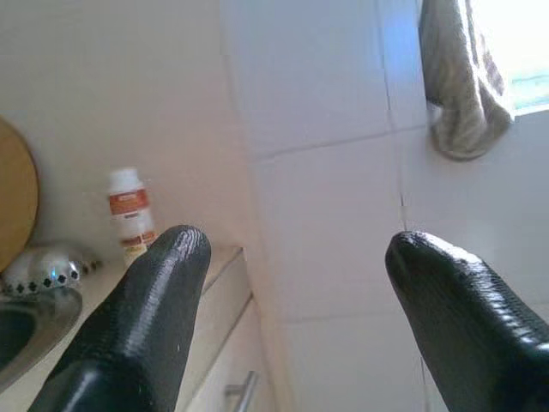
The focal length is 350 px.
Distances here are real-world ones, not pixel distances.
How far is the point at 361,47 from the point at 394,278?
0.459 m

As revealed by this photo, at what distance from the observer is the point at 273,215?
1.853ft

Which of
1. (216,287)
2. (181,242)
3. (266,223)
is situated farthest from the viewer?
(266,223)

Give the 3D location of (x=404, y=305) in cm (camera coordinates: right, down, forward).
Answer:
(3.4, 2.7, 9.3)

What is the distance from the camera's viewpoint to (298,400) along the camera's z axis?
636 millimetres

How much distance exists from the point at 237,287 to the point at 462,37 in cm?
46.2

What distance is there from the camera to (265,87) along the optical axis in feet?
1.706

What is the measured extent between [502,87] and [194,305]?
19.73 inches

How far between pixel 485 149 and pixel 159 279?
0.501 metres

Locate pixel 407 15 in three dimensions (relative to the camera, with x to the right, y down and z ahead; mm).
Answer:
(172, -252, 457)

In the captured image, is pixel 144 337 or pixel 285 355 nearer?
pixel 144 337

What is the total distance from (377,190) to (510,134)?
185 mm

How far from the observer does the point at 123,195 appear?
0.501 metres

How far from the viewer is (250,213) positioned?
0.571 meters

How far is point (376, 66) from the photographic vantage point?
0.481m

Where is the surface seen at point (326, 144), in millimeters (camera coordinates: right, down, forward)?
(74, -92, 522)

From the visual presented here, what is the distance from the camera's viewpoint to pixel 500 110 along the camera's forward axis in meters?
0.431

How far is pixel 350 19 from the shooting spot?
47.5cm

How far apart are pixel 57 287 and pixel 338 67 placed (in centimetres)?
52.9

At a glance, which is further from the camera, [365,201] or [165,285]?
[365,201]

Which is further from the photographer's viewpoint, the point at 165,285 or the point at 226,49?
the point at 226,49

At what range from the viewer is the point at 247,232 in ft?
1.900

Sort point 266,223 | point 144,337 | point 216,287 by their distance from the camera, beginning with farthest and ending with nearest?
1. point 266,223
2. point 216,287
3. point 144,337
